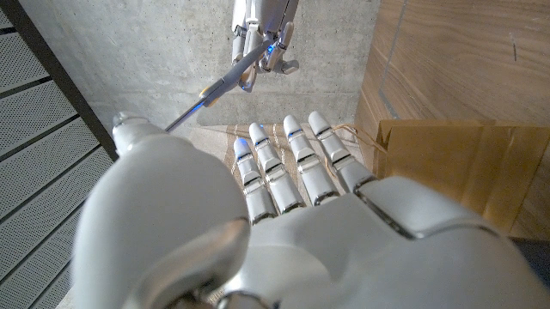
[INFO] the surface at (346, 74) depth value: 0.85 m
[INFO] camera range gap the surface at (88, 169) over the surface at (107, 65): 0.17 m
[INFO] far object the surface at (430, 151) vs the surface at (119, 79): The surface at (119, 79)
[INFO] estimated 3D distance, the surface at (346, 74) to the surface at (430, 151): 0.73 m
